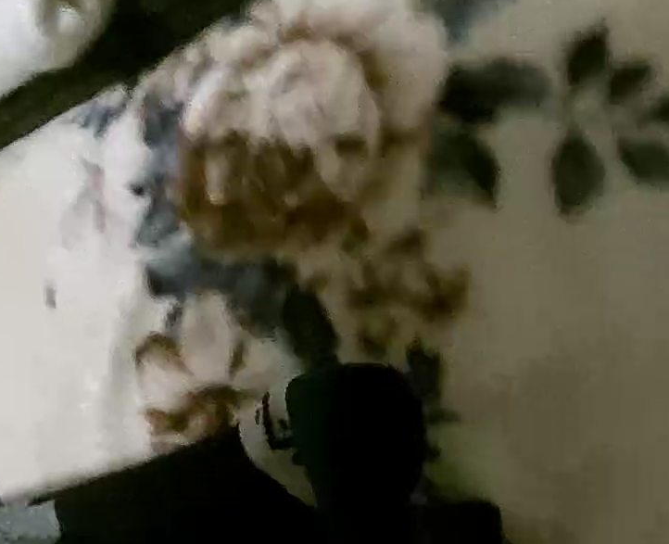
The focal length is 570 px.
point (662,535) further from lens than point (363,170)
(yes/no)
No.
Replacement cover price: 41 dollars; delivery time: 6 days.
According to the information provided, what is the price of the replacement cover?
The replacement cover is priced at 41 dollars.
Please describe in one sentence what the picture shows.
The picture is a blurry close view of a pale surface with a printed pattern of large flowers and dark leaves, with dark shapes at the lower edge and in the upper left corner.
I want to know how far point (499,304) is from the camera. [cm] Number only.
12.4
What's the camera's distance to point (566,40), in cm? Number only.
13.1
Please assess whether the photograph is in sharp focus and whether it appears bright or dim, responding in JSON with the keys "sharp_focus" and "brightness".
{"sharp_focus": false, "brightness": "dim"}
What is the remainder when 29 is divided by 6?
The remainder is five.
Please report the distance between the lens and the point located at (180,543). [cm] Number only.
14.2
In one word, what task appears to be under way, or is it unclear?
Unclear
